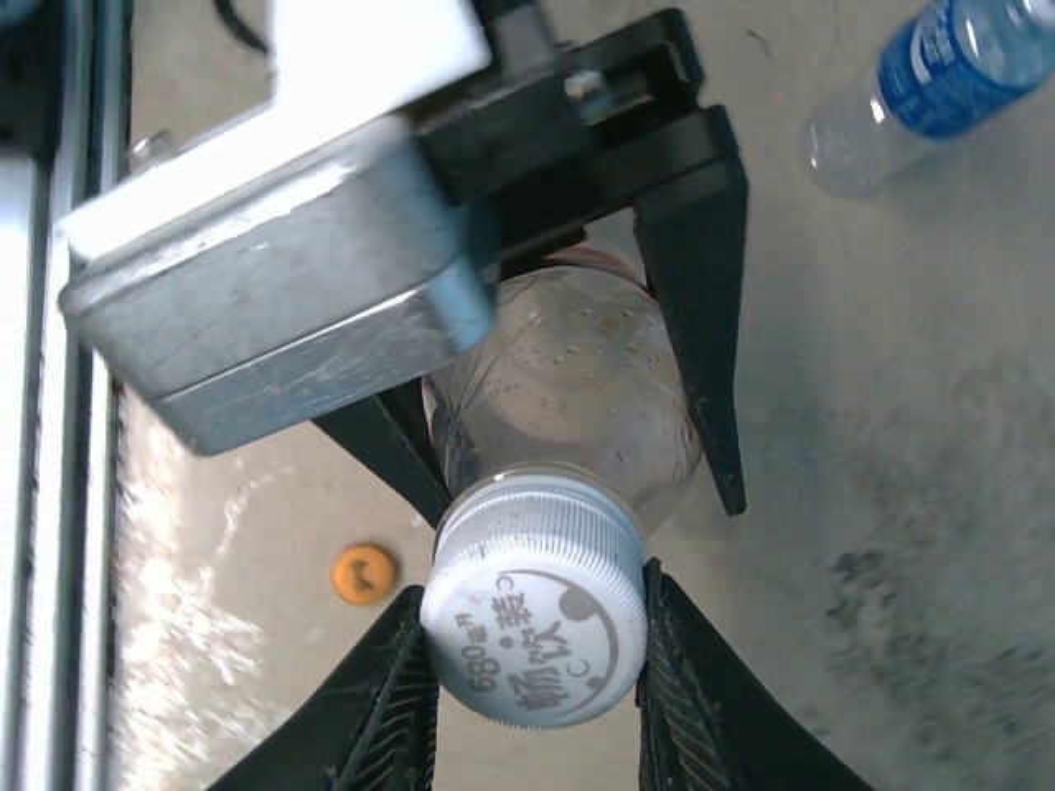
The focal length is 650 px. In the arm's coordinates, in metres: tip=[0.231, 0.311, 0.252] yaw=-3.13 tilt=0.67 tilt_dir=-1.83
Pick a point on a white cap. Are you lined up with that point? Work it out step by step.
White cap: pixel (533, 608)
Where the gripper would land if lowered straight down: (442, 529)
Gap right in the image ≈ -0.004 m
Gap up in the image ≈ 0.003 m
Image right, in the arm's axes = (cos(yaw), sin(yaw)) = (cos(-3.13), sin(-3.13)) = (-1.000, -0.012)
Image up, in the arm's axes = (-sin(yaw), cos(yaw)) = (0.012, -1.000)
Move = gap right × image right + gap up × image up = -0.004 × (-1.000, -0.012) + 0.003 × (0.012, -1.000) = (0.004, -0.003) m
New position = tip + move = (0.231, 0.311) + (0.004, -0.003) = (0.235, 0.308) m
Length of the move = √(0.004² + (-0.003)²) = 0.005 m
Lined up (within 0.02 m)? 0.005 < 0.02, so yes
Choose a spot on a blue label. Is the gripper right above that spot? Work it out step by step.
Blue label: pixel (935, 91)
Where the gripper would land if lowered straight down: (442, 529)
Gap right in the image ≈ 0.227 m
Gap up in the image ≈ 0.206 m
Image right, in the arm's axes = (cos(yaw), sin(yaw)) = (cos(-3.13), sin(-3.13)) = (-1.000, -0.012)
Image up, in the arm's axes = (-sin(yaw), cos(yaw)) = (0.012, -1.000)
Move = gap right × image right + gap up × image up = 0.227 × (-1.000, -0.012) + 0.206 × (0.012, -1.000) = (-0.225, -0.209) m
New position = tip + move = (0.231, 0.311) + (-0.225, -0.209) = (0.006, 0.102) m
Length of the move = √((-0.225)² + (-0.209)²) = 0.307 m
Lined up (within 0.02 m)? 0.307 ≥ 0.02, so no
